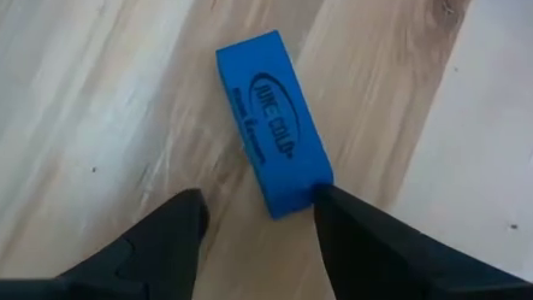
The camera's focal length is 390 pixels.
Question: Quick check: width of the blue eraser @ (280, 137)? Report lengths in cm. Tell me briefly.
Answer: Best guess: 1.9 centimeters.

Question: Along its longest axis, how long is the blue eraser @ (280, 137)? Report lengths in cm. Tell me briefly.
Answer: Maybe 4.8 centimeters.

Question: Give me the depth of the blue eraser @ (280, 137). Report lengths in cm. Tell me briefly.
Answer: About 10.5 centimeters from the camera.

